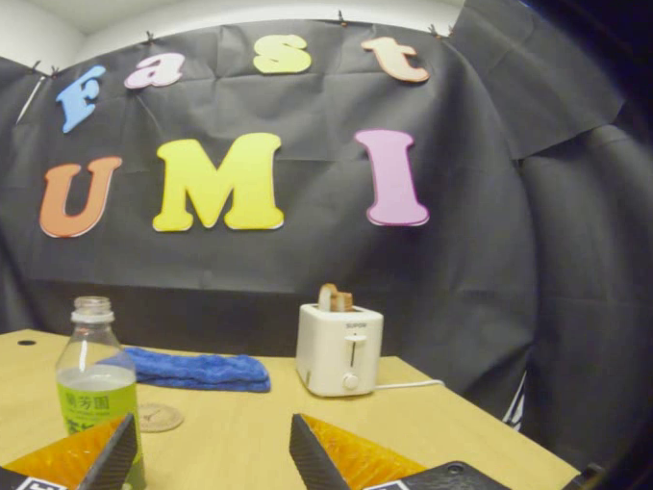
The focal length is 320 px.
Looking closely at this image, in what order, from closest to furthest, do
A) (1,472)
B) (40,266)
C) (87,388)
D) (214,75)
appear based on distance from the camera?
(1,472) → (87,388) → (40,266) → (214,75)

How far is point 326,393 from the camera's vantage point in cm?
47.5

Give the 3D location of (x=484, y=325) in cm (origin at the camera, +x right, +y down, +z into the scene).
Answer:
(44.0, 21.3, 72.8)

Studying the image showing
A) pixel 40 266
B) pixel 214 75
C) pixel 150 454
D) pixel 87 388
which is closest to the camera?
pixel 87 388

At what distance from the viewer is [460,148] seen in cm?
82.6

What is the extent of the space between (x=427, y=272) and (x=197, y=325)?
0.60 m

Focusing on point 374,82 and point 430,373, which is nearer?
point 430,373

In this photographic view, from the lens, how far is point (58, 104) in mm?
850

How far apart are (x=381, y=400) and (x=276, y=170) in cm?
65.7

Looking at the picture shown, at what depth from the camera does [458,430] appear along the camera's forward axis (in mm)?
340

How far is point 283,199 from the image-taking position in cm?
78.0

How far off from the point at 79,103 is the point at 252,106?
779mm

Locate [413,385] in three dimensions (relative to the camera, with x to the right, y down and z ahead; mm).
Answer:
(190, 291, 533)

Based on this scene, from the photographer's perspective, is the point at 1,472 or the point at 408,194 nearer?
the point at 1,472

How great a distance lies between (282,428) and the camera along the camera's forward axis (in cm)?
34.7

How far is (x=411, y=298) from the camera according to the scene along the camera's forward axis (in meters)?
0.75

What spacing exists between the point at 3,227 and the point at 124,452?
123.0 cm

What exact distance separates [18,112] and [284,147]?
1.32m

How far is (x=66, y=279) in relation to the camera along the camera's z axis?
66.8 centimetres

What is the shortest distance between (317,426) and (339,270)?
0.63m

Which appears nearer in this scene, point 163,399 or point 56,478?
point 56,478

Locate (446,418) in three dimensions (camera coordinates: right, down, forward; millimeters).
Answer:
(212, 277, 384)

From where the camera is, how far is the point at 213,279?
719 mm
